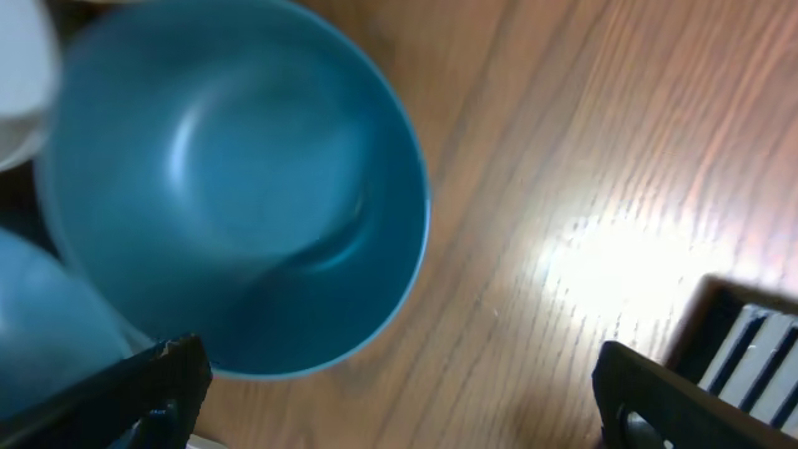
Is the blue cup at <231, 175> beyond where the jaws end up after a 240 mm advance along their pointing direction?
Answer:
No
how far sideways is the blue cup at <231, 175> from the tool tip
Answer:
Left: 95 mm
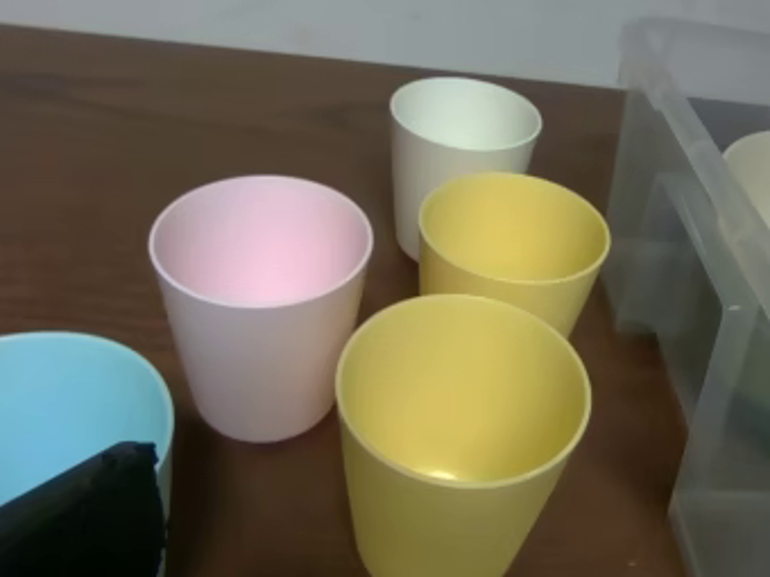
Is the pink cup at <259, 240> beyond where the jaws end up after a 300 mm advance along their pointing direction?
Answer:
No
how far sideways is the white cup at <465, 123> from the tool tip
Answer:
Left: 18 mm
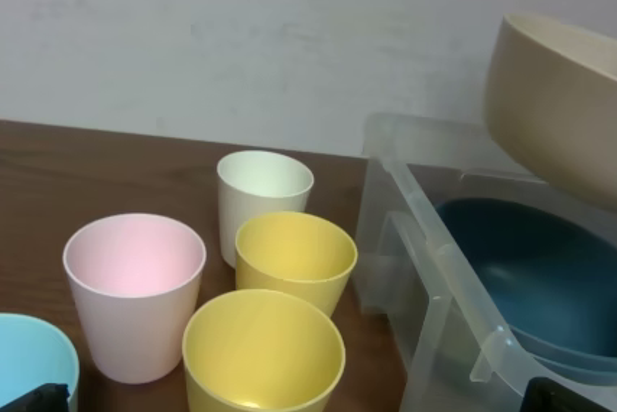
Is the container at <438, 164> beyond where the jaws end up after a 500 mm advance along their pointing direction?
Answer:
No
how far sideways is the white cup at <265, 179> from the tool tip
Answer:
Left: 18 mm
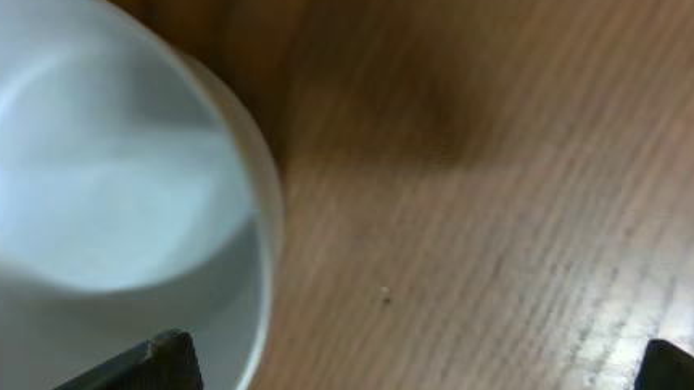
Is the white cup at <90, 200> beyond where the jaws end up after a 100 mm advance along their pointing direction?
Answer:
No
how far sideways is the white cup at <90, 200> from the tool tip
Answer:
Left: 97 mm
